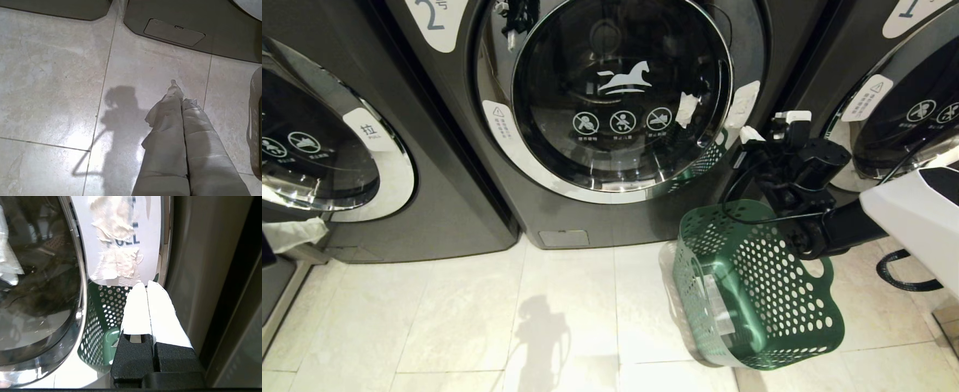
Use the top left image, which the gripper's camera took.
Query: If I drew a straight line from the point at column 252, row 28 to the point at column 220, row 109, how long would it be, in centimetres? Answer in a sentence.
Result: Taking depth into account, the point at column 252, row 28 and the point at column 220, row 109 are 30.8 centimetres apart.
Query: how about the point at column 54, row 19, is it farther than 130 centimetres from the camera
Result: no
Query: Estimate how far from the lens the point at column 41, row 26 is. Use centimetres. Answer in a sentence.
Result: The point at column 41, row 26 lies at roughly 81.6 centimetres from the camera.
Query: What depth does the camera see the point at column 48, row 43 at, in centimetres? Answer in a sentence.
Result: From the lens, the point at column 48, row 43 is about 81.2 centimetres away.
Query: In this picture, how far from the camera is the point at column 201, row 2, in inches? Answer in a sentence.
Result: From the lens, the point at column 201, row 2 is about 22.8 inches away.
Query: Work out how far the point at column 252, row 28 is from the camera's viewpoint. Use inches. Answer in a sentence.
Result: The point at column 252, row 28 appears at a camera distance of 25.5 inches.
